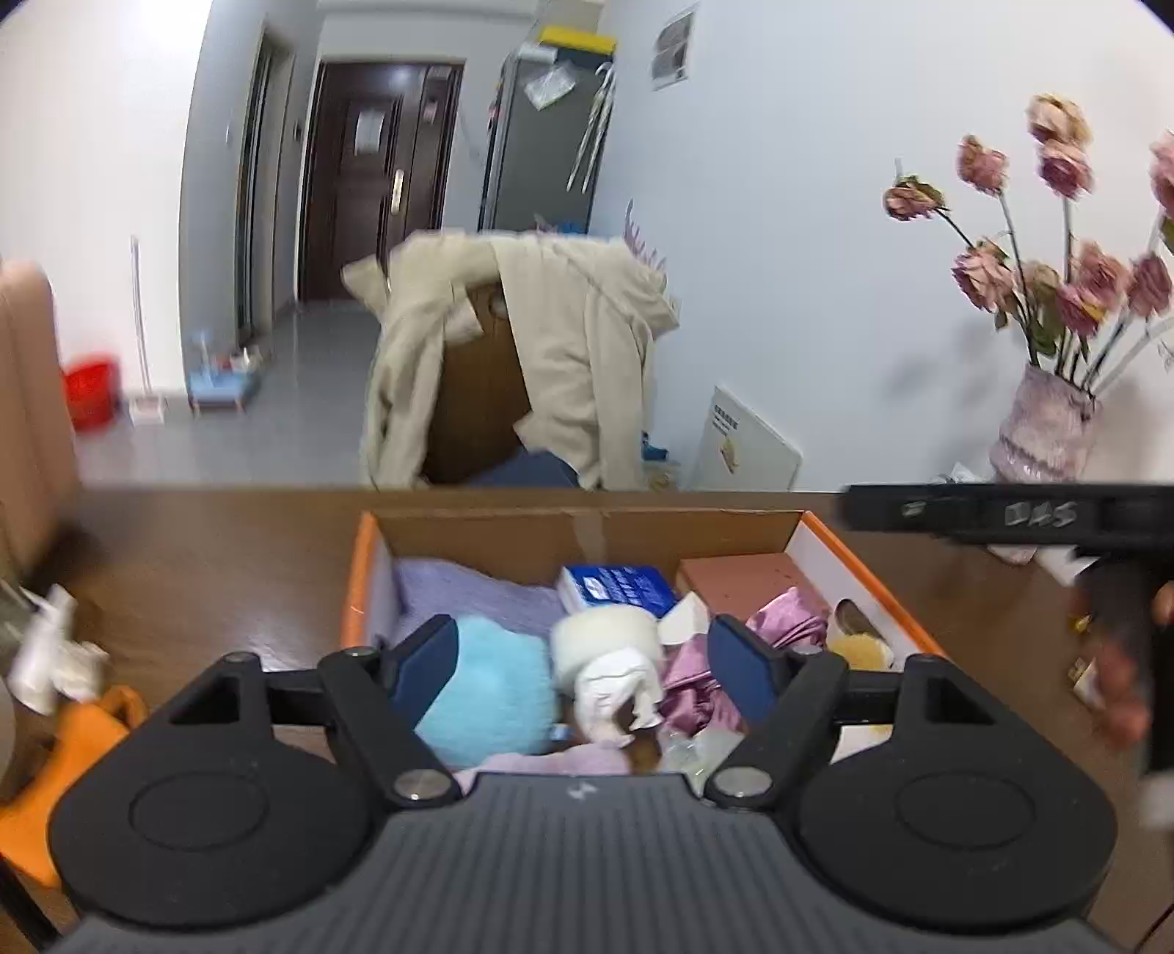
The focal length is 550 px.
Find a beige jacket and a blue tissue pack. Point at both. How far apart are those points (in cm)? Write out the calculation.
Beige jacket: pixel (529, 368), depth ≈ 95.3 cm
Blue tissue pack: pixel (617, 588), depth ≈ 35.7 cm
Offset across the image ≈ 30.6 cm
Depth offset = 95.3 − 35.7 = 59.6 cm
Total distance = √(offset across the image² + depth offset²) = √(30.6² + 59.6²) = 67.0 cm
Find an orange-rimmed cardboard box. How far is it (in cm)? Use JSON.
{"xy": [356, 580], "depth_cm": 26.7}
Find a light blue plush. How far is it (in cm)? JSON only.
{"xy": [492, 690], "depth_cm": 25.9}
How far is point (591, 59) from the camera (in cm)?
218.0
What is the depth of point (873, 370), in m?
0.913
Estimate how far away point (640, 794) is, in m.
0.058
